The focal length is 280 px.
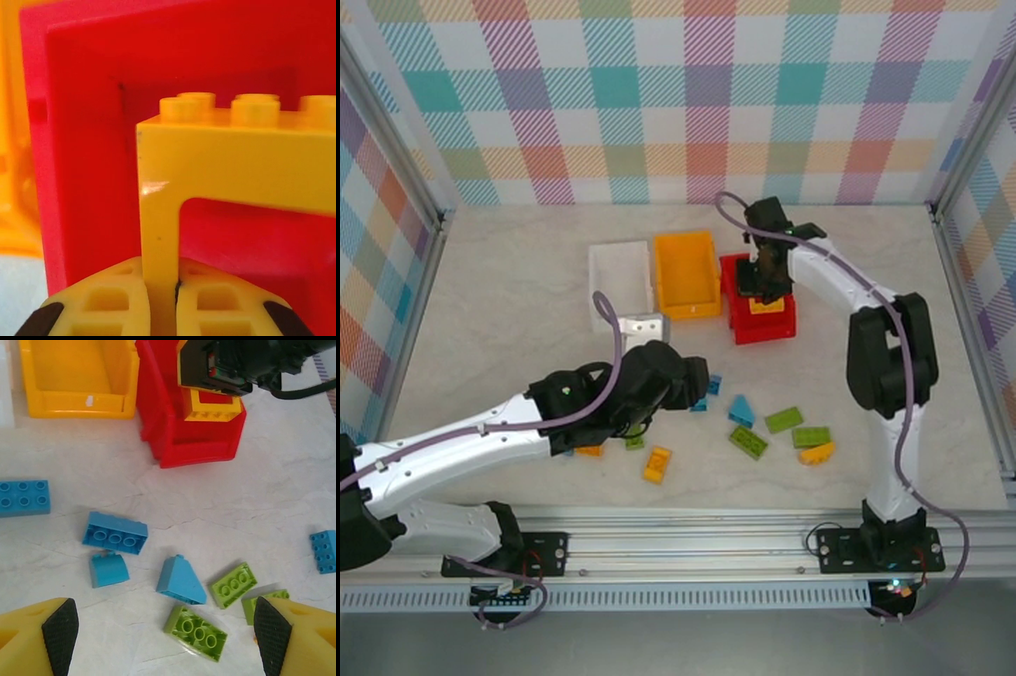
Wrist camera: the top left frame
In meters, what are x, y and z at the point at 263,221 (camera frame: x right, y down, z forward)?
(0.054, 0.031, 0.159)

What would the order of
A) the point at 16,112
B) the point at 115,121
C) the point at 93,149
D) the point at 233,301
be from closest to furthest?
1. the point at 233,301
2. the point at 16,112
3. the point at 93,149
4. the point at 115,121

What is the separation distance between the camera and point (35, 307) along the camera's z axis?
18.7 centimetres

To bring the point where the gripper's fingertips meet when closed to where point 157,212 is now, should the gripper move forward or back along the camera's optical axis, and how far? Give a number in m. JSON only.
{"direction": "back", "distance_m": 0.030}

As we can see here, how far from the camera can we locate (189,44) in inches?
4.34

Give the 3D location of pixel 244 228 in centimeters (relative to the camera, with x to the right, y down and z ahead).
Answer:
(4.4, 3.5, 16.0)

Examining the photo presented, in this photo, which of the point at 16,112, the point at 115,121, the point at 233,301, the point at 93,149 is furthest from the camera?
the point at 115,121

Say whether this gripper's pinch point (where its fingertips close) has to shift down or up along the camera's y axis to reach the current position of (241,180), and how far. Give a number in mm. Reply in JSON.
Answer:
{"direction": "up", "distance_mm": 33}

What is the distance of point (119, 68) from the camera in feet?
0.422

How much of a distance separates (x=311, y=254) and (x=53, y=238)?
0.454 feet

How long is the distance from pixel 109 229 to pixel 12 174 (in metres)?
0.053

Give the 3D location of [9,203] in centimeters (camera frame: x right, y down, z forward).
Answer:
(-5.8, 1.3, 9.8)

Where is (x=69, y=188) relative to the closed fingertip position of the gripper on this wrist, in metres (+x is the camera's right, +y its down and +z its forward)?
(-0.035, -0.028, 0.007)

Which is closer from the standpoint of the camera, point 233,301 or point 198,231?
point 233,301

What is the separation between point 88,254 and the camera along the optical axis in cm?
11.3

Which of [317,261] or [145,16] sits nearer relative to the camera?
[145,16]

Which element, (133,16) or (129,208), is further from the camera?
(129,208)

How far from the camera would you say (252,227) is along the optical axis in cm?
16.0

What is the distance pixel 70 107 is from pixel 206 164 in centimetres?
6.7

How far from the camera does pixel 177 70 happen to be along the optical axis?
0.463ft

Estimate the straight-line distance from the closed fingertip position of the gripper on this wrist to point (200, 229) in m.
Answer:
0.073

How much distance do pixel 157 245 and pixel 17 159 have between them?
6.6cm

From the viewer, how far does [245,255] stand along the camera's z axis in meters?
0.161

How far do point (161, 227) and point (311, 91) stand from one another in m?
0.125

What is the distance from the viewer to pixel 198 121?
0.061m

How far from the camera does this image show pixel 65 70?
9.7 centimetres

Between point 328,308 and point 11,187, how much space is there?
17.1 centimetres
